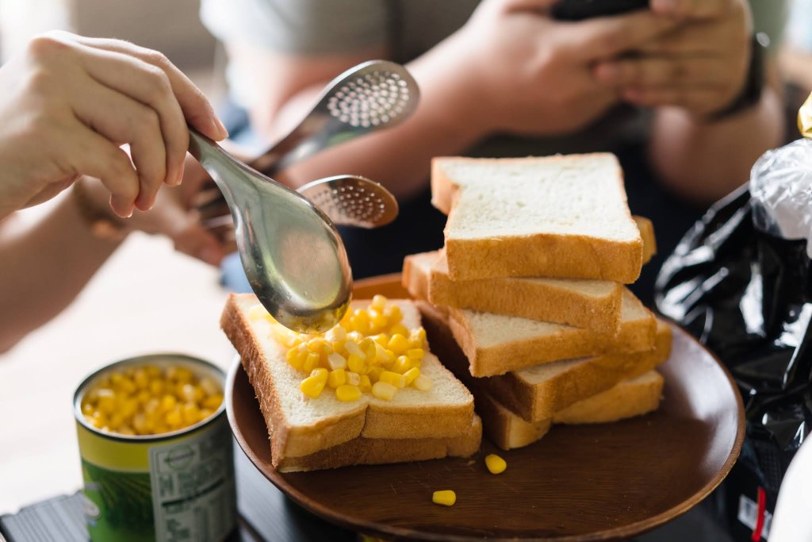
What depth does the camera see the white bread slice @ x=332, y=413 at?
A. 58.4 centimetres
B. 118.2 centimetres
A
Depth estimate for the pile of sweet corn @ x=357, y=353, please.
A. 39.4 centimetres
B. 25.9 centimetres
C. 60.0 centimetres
C
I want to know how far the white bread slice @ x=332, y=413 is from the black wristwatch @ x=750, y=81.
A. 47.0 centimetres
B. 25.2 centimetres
A
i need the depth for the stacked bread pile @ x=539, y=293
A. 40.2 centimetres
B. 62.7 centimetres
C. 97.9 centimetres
B
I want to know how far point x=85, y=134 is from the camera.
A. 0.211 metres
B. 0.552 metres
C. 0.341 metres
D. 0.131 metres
B
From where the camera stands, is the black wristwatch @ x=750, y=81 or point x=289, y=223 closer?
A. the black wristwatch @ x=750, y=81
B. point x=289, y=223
B
